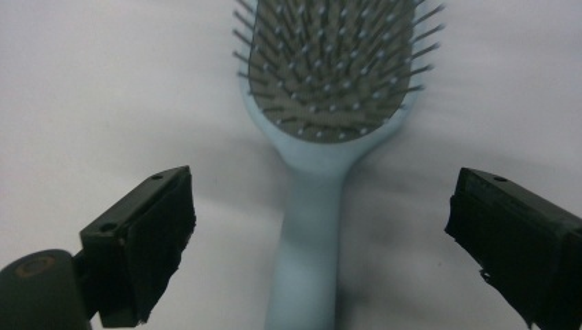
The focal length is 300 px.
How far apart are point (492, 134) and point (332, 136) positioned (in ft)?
0.229

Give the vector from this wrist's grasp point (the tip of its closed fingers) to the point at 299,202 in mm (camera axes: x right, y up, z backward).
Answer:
(-5, -8, -3)

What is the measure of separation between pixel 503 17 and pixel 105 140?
18.5cm

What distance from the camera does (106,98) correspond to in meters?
0.141

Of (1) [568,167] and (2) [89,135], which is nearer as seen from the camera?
(1) [568,167]

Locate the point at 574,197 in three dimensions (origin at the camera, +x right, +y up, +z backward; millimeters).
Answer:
(114, -13, -119)

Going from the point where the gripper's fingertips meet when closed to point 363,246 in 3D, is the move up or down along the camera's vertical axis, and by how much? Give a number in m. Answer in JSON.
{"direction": "down", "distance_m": 0.028}

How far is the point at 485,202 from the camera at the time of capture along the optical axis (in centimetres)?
7.8

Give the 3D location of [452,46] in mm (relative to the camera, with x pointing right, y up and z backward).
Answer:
(69, 51, -127)

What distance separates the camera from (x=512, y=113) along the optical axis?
0.404 feet

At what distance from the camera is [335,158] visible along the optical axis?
4.40 inches

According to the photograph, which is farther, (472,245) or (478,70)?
(478,70)

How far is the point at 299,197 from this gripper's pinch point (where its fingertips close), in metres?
0.009

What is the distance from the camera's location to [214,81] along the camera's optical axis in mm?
136

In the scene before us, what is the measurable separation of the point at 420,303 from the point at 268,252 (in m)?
0.067

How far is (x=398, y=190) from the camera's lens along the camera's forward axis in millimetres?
126

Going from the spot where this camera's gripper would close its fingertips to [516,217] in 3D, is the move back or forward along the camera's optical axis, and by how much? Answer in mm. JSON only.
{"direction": "back", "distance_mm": 44}

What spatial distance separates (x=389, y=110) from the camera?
107 mm

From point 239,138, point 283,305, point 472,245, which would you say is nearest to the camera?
point 472,245

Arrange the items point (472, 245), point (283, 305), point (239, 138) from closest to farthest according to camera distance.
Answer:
point (472, 245) → point (283, 305) → point (239, 138)

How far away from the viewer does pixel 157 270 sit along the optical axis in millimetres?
71

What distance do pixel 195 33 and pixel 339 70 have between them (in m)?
0.075

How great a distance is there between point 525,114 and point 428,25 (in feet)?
0.179

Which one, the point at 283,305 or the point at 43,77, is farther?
the point at 43,77

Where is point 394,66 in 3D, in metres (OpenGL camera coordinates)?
(0.037, 0.034, -0.105)

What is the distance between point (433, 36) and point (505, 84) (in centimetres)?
3.6

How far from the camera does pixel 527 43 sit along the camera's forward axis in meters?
0.124
